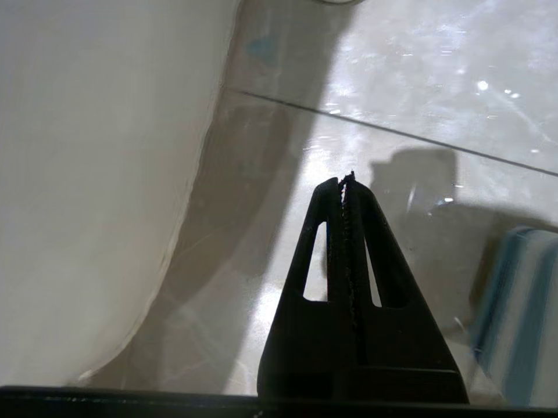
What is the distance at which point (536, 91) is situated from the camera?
25.8 centimetres

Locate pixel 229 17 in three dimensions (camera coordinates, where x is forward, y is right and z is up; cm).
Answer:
(31.1, -4.1, 16.0)

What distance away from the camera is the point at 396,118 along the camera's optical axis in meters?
0.286

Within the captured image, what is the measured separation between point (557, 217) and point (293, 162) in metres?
0.206

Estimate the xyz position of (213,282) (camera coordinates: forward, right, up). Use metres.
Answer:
(0.330, -0.058, -0.064)

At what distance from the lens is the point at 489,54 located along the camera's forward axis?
0.265 metres

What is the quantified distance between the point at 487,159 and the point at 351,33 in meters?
0.145

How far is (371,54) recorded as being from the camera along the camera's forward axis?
286mm

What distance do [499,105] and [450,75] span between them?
0.042 metres

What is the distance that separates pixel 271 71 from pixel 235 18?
56mm

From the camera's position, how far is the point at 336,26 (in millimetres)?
291

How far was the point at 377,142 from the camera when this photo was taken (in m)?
0.291

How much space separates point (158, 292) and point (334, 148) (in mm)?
201

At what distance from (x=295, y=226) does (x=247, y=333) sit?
10.5 centimetres

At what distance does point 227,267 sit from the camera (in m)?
0.327

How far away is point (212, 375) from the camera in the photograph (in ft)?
1.109

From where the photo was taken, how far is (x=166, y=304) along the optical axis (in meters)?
0.341

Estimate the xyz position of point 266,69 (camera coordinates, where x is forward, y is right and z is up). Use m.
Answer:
(0.306, -0.010, 0.115)
